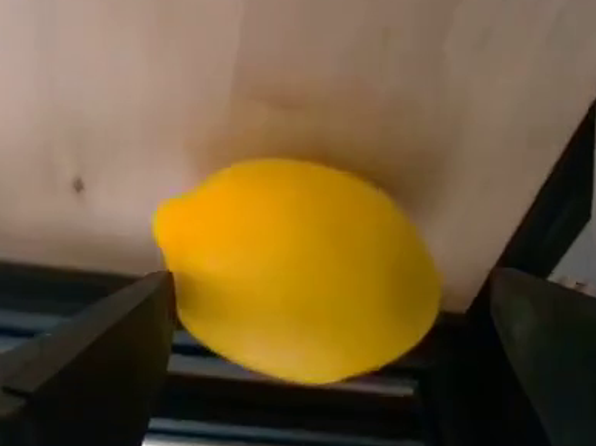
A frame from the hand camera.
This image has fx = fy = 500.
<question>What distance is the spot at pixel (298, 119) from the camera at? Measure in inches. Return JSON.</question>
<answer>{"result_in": 5.1}</answer>
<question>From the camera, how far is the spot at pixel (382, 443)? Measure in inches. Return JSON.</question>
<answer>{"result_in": 7.7}</answer>
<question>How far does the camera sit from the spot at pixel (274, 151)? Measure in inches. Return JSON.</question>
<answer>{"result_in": 5.3}</answer>
